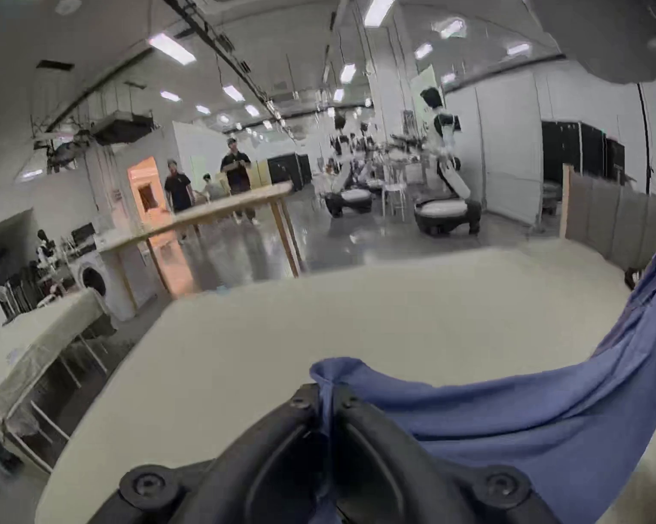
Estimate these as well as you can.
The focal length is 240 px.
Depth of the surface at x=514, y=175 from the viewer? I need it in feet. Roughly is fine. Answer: 7ft.
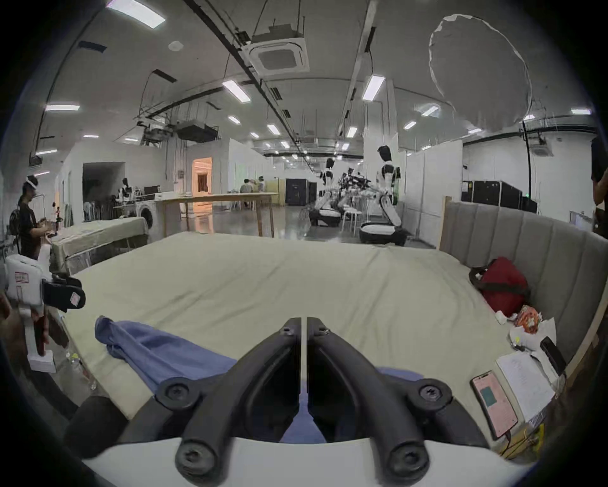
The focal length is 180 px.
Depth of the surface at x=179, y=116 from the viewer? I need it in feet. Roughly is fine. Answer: 16ft.
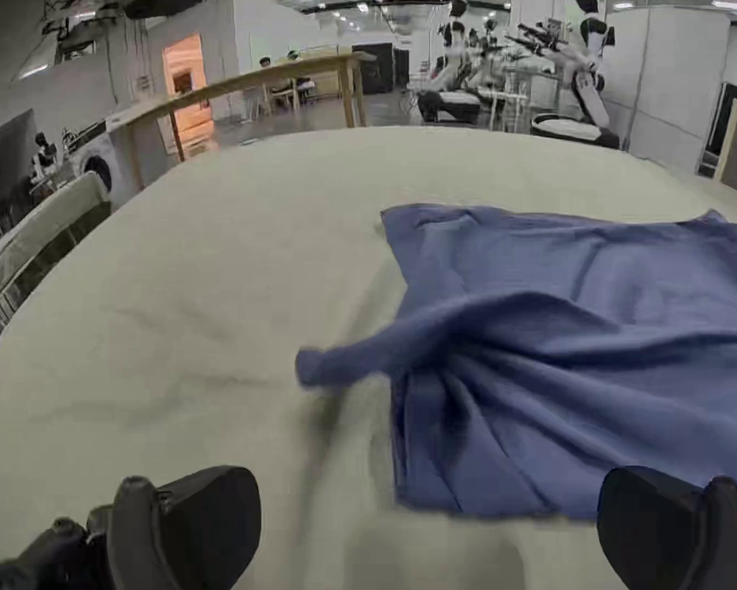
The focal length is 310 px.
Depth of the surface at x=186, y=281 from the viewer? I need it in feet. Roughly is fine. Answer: 1ft.
